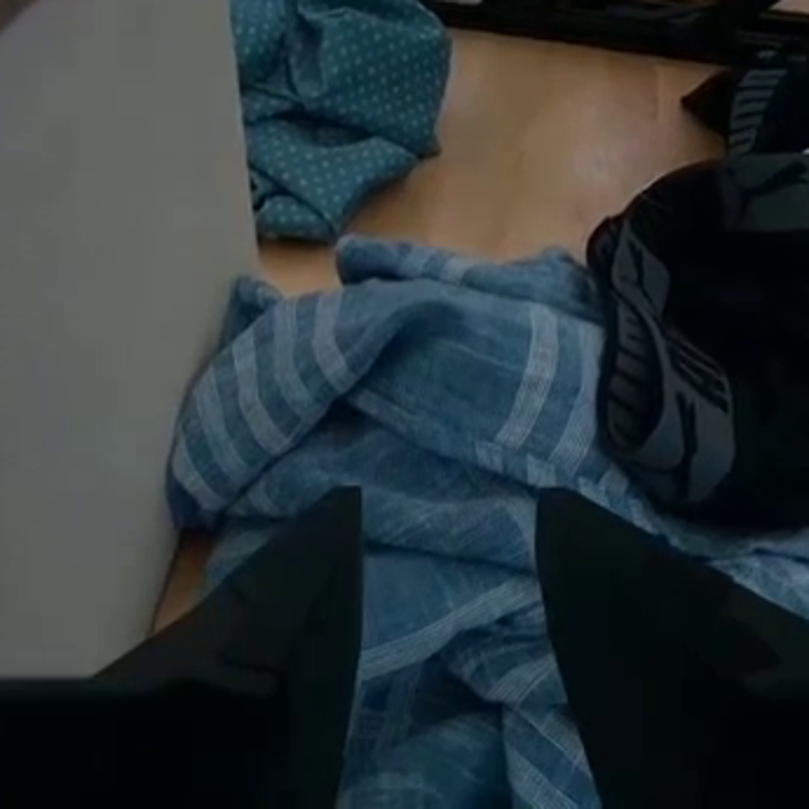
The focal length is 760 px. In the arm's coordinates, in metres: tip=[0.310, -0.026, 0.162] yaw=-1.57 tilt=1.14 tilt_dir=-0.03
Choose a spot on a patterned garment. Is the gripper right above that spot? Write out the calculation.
Patterned garment: at (397, 385)
Where the gripper would land: (393, 792)
Error right in the picture ~ -0.003 m
Error up in the picture ~ 0.091 m
Picture right, in the arm's axes = (cos(yaw), sin(yaw)) = (cos(-1.57), sin(-1.57)) = (0.001, -1.000)
Picture up, in the arm's axes = (-sin(yaw), cos(yaw)) = (1.000, 0.001)
Move = error right * picture right + error up * picture up = -0.003 * (0.001, -1.000) + 0.091 * (1.000, 0.001) = (0.091, 0.003) m
New position = tip + move = (0.310, -0.026) + (0.091, 0.003) = (0.401, -0.023) m
Distance to move = sqrt(0.091**2 + 0.003**2) = 0.091 m
Lined up (within 0.02 m)? 0.091 >= 0.02, so no
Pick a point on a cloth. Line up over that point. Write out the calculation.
Cloth: at (341, 38)
Where the gripper would land: (393, 792)
Error right in the picture ~ -0.033 m
Error up in the picture ~ 0.374 m
Picture right, in the arm's axes = (cos(yaw), sin(yaw)) = (cos(-1.57), sin(-1.57)) = (0.001, -1.000)
Picture up, in the arm's axes = (-sin(yaw), cos(yaw)) = (1.000, 0.001)
Move = error right * picture right + error up * picture up = -0.033 * (0.001, -1.000) + 0.374 * (1.000, 0.001) = (0.374, 0.033) m
New position = tip + move = (0.310, -0.026) + (0.374, 0.033) = (0.684, 0.007) m
Distance to move = sqrt(0.374**2 + 0.033**2) = 0.375 m
Already lined up (within 0.02 m)? 0.375 >= 0.02, so no
